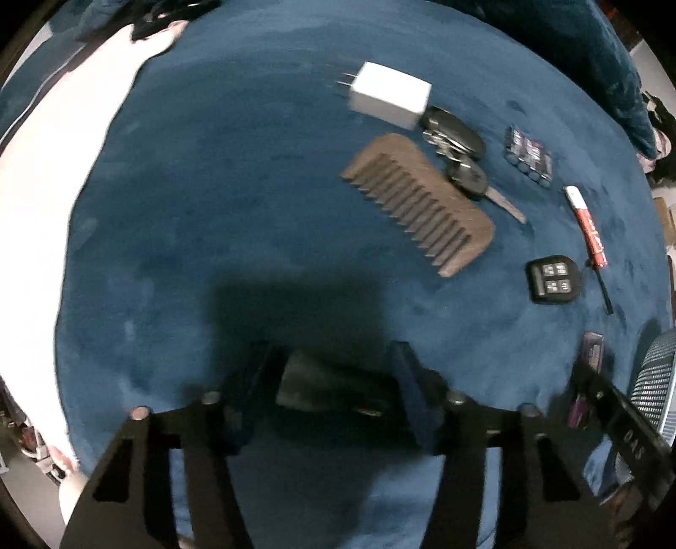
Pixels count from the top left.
Query: delta depth the spot at pixel column 303, row 138 vs the spot at pixel column 194, row 425 (centimeters)?
Result: Roughly 9 cm.
Query: Find the distance between the spot at pixel column 443, row 231 and the camera. In centimeters, please.
Result: Roughly 14 cm.
Query: More than 4 cm between the camera and the spot at pixel column 175, row 477? (Y/N)
Result: Y.
Query: How far would I have to move to get from the spot at pixel column 194, row 425 to the spot at pixel column 303, row 138 in a straight line (centimeters)?
Result: Roughly 16 cm.
Query: If you measured from the camera, would the spot at pixel column 290, row 282 or the spot at pixel column 392, row 127 be closer?
Result: The spot at pixel column 290, row 282.
Query: Compute the depth of the spot at pixel column 279, row 408 in camera coordinates. In centimeters, please.
Result: Roughly 11 cm.
